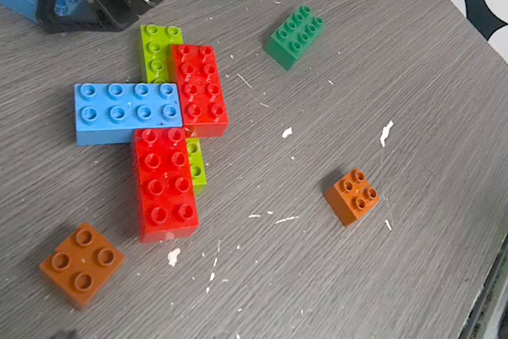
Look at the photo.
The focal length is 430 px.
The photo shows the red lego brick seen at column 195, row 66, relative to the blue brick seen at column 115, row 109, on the right.
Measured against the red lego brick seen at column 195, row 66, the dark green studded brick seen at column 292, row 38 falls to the right in the image.
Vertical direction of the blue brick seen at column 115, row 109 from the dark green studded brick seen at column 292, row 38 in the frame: down
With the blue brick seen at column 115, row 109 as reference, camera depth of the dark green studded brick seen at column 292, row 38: farther.
